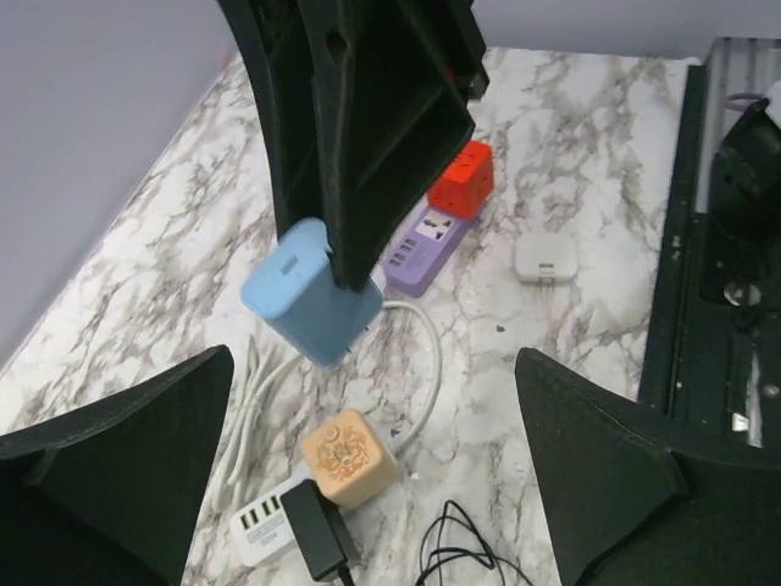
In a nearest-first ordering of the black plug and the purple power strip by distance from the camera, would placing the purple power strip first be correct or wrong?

Wrong

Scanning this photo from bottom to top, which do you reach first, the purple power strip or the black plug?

The black plug

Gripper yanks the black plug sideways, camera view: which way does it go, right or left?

Right

